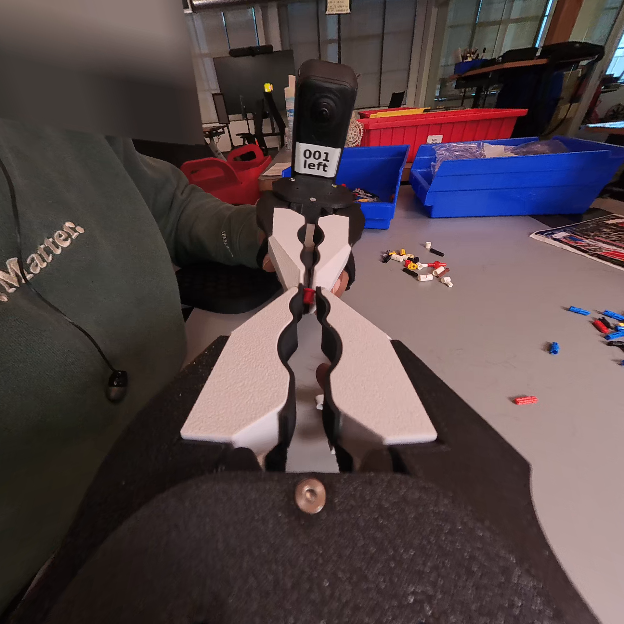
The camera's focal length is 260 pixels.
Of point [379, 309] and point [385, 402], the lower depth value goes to point [385, 402].
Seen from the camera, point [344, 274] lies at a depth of 24.1 centimetres.
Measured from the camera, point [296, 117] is 20.4 centimetres away.
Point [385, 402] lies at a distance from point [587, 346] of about 28.8 centimetres.
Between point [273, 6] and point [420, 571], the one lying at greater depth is point [273, 6].
